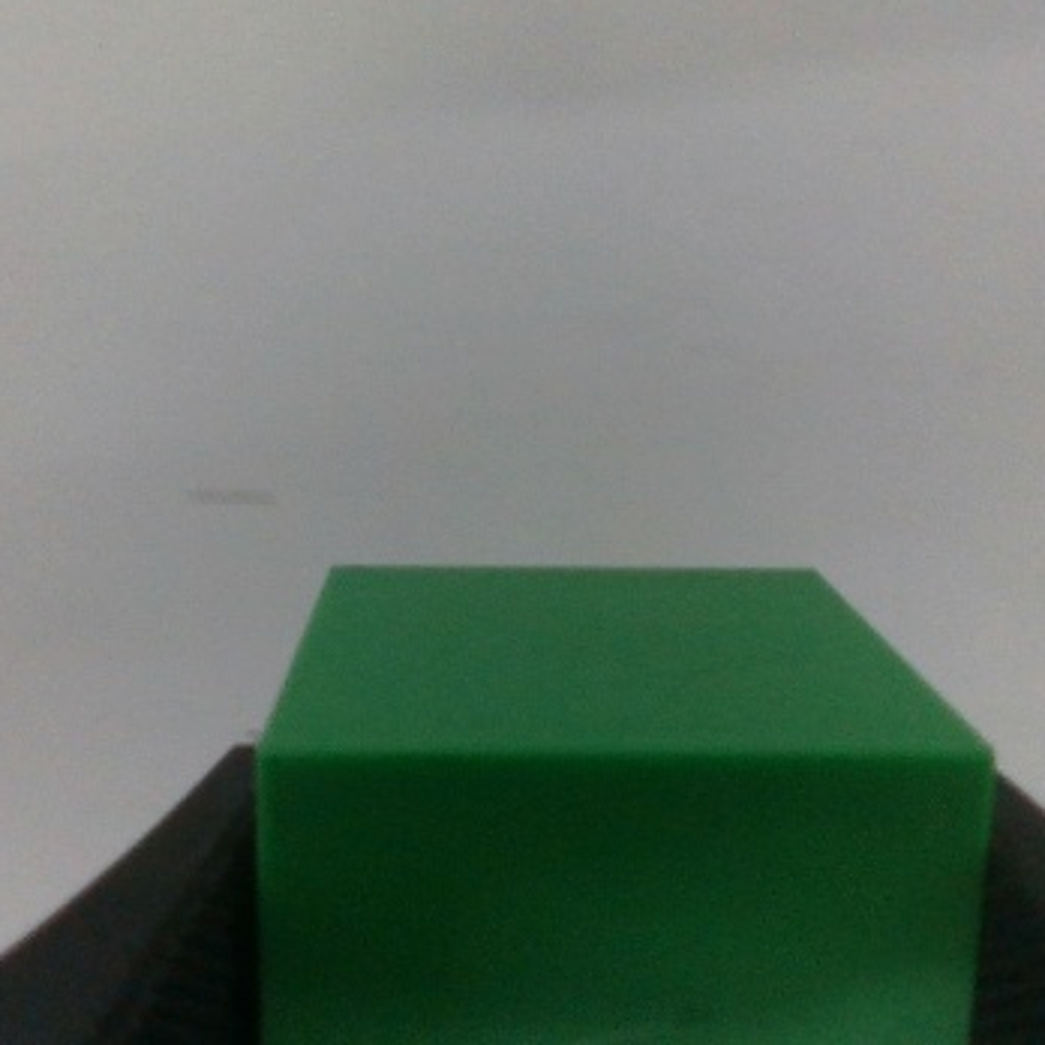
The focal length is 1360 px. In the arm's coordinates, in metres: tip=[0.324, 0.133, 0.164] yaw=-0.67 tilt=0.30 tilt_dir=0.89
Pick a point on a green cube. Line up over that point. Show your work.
Green cube: pixel (626, 785)
Spot straight below the gripper: (592, 864)
Offset right in the image ≈ 0.001 m
Offset up in the image ≈ 0.011 m
Image right, in the arm's axes = (cos(yaw), sin(yaw)) = (cos(-0.67), sin(-0.67)) = (0.784, -0.621)
Image up, in the arm's axes = (-sin(yaw), cos(yaw)) = (0.621, 0.784)
Move = offset right × image right + offset up × image up = 0.001 × (0.784, -0.621) + 0.011 × (0.621, 0.784) = (0.008, 0.008) m
Goal = tip + move = (0.324, 0.133) + (0.008, 0.008) = (0.332, 0.141) m
Distance to move = √(0.008² + 0.008²) = 0.011 m
Lined up before moving (within 0.02 m)? 0.011 < 0.02, so yes
